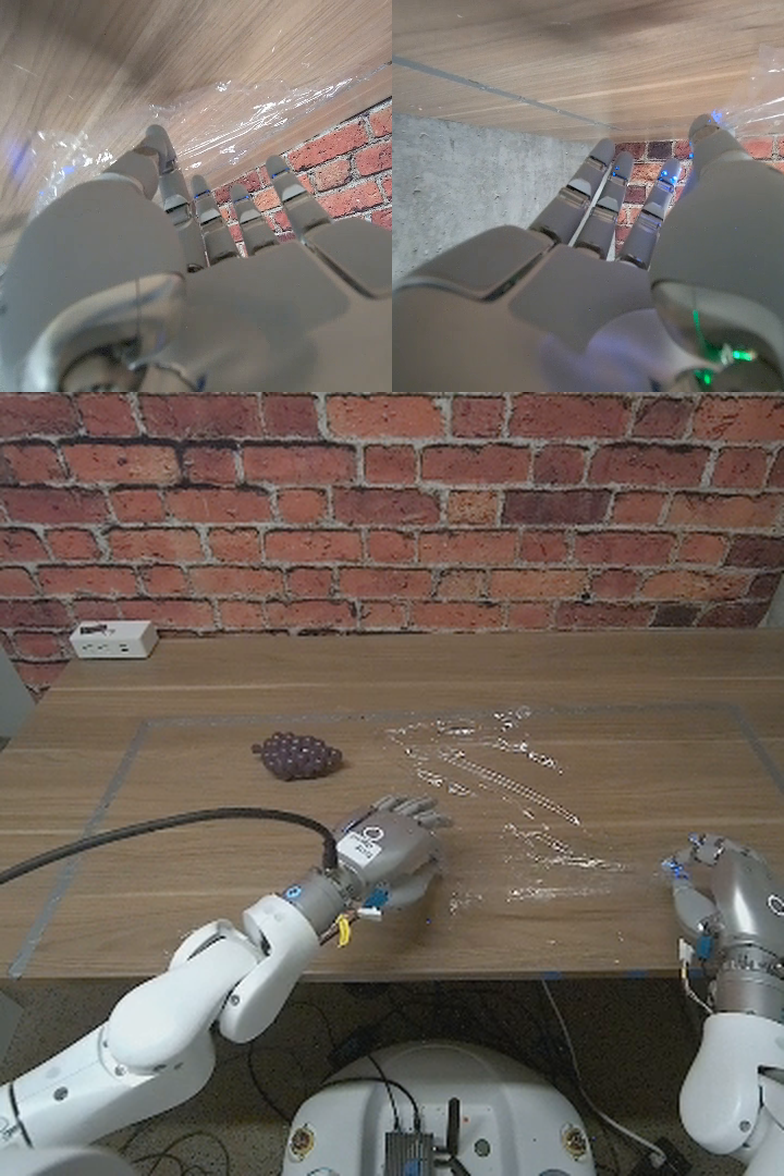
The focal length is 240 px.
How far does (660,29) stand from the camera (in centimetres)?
16.2

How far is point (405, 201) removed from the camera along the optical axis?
0.47 m

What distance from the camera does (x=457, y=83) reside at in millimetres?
299

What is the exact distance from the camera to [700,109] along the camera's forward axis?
36.1cm

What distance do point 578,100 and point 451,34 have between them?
171mm

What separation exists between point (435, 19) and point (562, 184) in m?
0.61

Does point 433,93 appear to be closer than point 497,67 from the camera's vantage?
No

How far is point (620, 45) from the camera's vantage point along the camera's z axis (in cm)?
18.9

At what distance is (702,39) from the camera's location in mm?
169

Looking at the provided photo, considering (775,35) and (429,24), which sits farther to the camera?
(429,24)

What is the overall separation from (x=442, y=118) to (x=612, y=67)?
358 millimetres

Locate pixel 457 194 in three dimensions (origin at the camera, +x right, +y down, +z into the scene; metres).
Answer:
(-0.232, -0.002, 0.531)

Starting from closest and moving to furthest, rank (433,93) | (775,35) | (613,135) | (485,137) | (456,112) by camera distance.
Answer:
(775,35) < (433,93) < (456,112) < (485,137) < (613,135)

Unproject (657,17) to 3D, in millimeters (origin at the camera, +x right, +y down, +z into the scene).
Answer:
(44, -105, 150)

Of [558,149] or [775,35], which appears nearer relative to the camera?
[775,35]

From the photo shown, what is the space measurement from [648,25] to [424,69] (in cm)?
21.1

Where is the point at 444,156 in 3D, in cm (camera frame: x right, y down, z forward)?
(-24.4, -6.4, 51.3)

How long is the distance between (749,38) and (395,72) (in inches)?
12.26

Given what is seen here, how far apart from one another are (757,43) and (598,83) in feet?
0.52

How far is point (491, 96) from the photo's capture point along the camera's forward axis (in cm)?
34.5

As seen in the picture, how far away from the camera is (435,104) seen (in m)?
0.39

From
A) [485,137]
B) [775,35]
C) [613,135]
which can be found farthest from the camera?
[613,135]

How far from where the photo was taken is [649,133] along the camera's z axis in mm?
614
